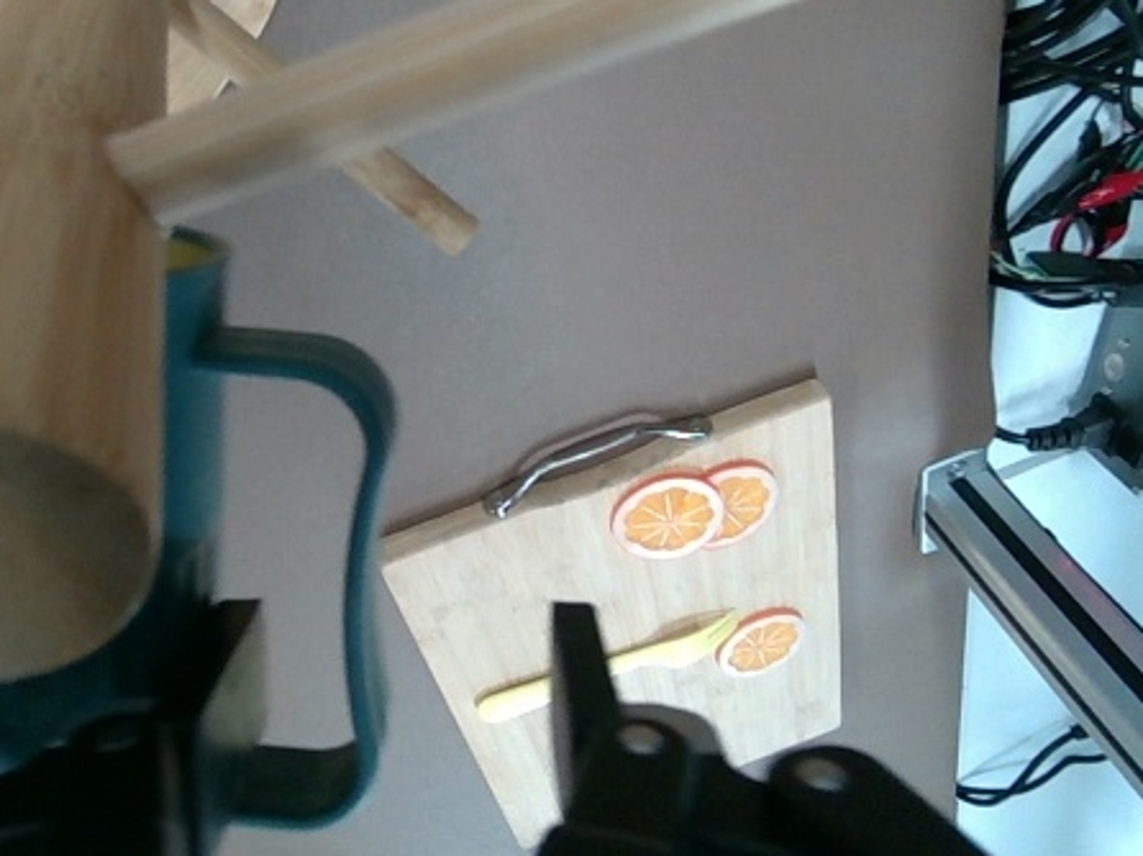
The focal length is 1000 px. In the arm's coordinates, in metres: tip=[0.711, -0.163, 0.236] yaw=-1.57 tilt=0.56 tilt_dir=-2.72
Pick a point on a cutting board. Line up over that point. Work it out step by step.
Cutting board: at (475, 580)
Where the gripper would land: (265, 130)
Error right in the image: about 0.073 m
Error up in the image: about -0.247 m
Image right, in the arm's axes = (cos(yaw), sin(yaw)) = (cos(-1.57), sin(-1.57)) = (0.001, -1.000)
Image up, in the arm's axes = (-sin(yaw), cos(yaw)) = (1.000, 0.001)
Move = error right * image right + error up * image up = 0.073 * (0.001, -1.000) + (-0.247) * (1.000, 0.001) = (-0.247, -0.073) m
Target = tip + move = (0.711, -0.163) + (-0.247, -0.073) = (0.464, -0.236) m
Distance to move = sqrt((-0.247)^2 + (-0.073)^2) = 0.258 m
Lined up already (within 0.02 m)? 0.258 >= 0.02, so no
